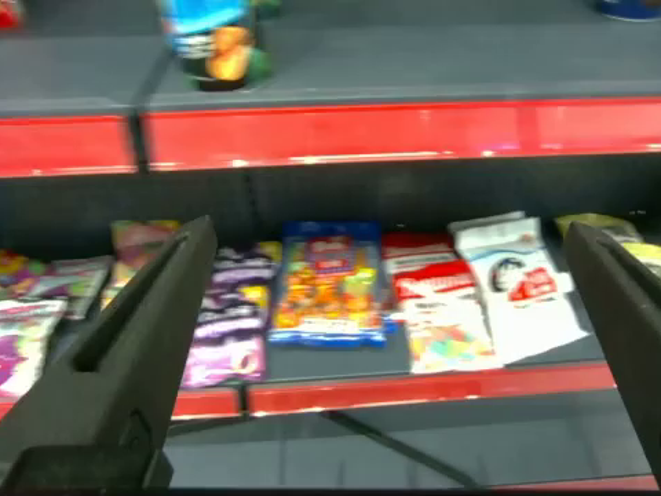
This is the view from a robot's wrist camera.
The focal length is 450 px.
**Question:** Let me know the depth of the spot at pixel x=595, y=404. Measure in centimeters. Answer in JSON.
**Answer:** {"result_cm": 95.4}

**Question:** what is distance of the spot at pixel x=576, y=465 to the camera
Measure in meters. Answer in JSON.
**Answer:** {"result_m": 0.885}

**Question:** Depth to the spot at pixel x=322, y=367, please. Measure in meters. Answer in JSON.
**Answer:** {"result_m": 0.617}

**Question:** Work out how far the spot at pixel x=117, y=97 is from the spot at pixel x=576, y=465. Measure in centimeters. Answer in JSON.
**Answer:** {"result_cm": 101.7}

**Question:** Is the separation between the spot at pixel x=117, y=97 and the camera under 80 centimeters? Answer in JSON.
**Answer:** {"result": true}

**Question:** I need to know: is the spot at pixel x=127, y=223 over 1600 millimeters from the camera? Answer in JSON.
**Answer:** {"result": false}

